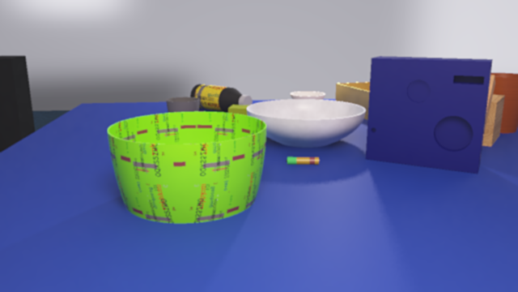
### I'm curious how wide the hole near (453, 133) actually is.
1.9 inches

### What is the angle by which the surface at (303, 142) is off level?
33°

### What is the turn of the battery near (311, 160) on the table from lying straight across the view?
2°

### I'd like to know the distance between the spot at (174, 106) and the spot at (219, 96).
4.2 inches

